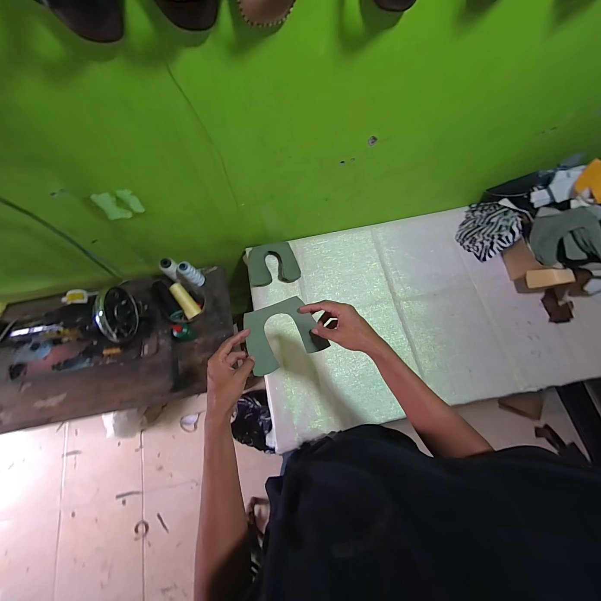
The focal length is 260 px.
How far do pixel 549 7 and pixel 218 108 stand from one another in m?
0.53

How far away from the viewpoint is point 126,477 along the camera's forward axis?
1.33 m

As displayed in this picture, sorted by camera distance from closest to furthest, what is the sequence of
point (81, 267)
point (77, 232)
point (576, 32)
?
point (576, 32)
point (77, 232)
point (81, 267)

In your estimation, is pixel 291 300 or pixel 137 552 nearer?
pixel 291 300

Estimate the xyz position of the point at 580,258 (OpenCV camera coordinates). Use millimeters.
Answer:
(713, -107, 674)

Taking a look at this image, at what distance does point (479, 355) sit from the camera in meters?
0.77

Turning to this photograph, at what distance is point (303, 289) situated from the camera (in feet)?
2.78

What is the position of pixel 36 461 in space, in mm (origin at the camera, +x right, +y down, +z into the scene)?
(-1361, 830, 1360)

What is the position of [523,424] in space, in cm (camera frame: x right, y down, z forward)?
(113.2, 63.0, 134.1)

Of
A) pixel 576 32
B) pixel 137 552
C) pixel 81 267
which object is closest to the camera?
pixel 576 32

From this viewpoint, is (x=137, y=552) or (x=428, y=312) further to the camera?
(x=137, y=552)

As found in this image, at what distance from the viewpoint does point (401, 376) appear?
0.45m

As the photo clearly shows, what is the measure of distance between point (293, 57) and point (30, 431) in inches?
79.90

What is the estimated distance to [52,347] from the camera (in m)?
0.77

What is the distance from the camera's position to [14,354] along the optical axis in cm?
74.9

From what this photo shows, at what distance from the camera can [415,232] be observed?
0.87m

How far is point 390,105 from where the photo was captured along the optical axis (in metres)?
0.51

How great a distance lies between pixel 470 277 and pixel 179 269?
88.3 centimetres

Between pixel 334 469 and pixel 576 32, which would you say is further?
pixel 576 32

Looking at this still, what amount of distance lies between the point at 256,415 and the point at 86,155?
1.23 m

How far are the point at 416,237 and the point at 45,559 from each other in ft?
6.92

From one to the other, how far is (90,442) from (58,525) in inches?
13.90

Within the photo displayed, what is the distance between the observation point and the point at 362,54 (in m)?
0.41
